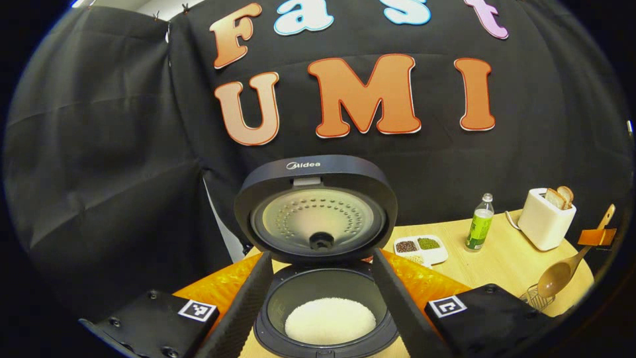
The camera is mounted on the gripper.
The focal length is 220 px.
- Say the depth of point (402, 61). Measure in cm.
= 55.6
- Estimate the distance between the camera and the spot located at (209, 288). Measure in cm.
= 9.2
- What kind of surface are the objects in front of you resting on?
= They are resting on a light yellowish, wood-coloured table.
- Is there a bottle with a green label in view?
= Yes, a bottle with a green label is standing on the right side.
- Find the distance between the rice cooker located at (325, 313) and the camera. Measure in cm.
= 35.5
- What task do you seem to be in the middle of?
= You seem to be preparing rice in a cooker, which is open with white grains inside.
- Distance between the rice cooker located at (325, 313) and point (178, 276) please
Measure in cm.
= 76.7
